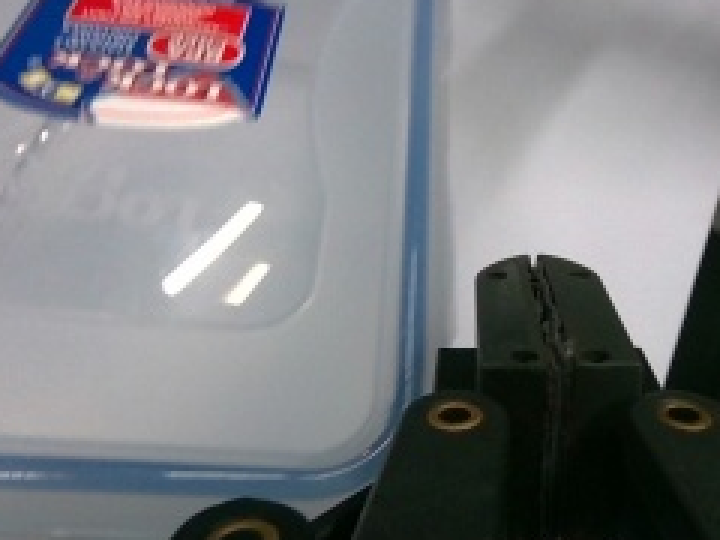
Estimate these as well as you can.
The nearer to the camera, of the spot at (166, 301) and the white tabletop at (586, 97), is the spot at (166, 301).
Looking through the camera, the spot at (352, 298) is about 19.2 cm away.
The scene depth at the spot at (625, 94) is 26.3 cm.
From the lens, the spot at (532, 520) is about 7.9 cm away.
Of the spot at (658, 250) and the spot at (367, 34), the lower depth value goes to the spot at (658, 250).
Looking through the camera, the spot at (637, 25) is about 30.0 cm away.
